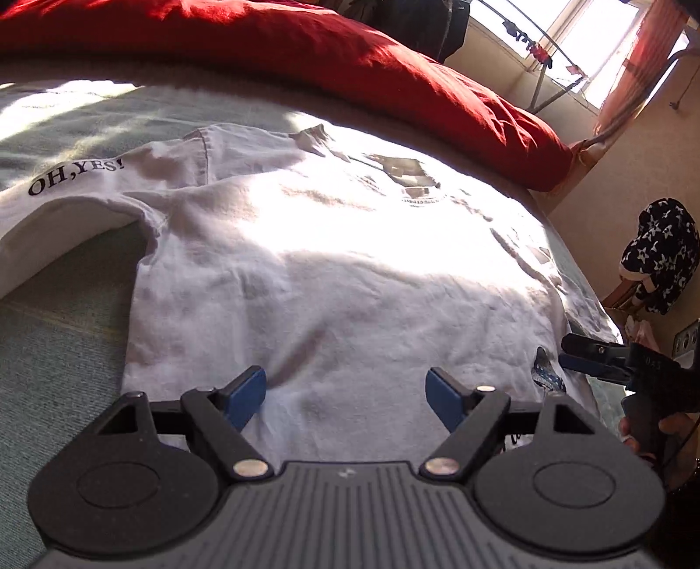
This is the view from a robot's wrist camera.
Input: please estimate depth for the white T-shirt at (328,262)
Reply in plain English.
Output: 0.226 m.
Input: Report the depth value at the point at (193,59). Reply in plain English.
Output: Estimated at 0.365 m.
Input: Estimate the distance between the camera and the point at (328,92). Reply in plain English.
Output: Looks like 0.473 m.
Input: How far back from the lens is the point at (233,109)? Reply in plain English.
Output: The depth is 0.333 m.
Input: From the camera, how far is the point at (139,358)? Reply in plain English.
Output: It's roughly 0.128 m from the lens.
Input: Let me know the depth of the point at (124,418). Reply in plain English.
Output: Roughly 0.071 m.
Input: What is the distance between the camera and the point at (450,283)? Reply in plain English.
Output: The depth is 0.278 m.
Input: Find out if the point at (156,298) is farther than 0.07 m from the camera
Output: yes
